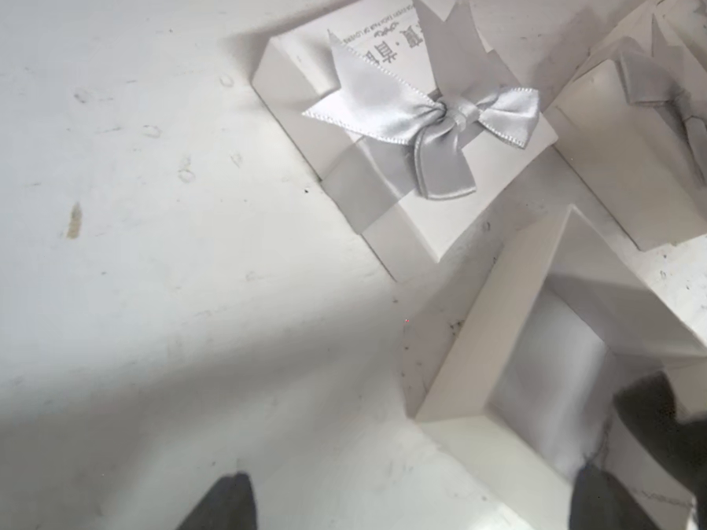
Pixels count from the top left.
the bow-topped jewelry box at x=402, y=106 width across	71 mm
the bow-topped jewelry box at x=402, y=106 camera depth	154 mm
